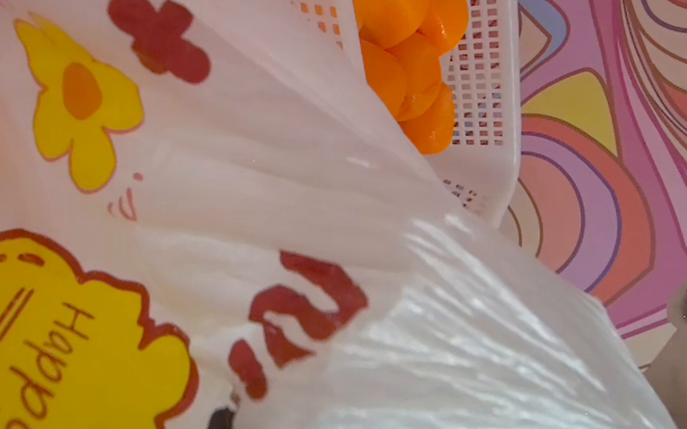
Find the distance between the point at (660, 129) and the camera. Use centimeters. 65.4
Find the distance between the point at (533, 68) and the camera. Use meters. 0.711
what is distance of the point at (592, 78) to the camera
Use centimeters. 68.1
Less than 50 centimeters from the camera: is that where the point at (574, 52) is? No.
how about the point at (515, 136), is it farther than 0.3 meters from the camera Yes.
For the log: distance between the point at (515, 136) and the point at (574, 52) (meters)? 0.165
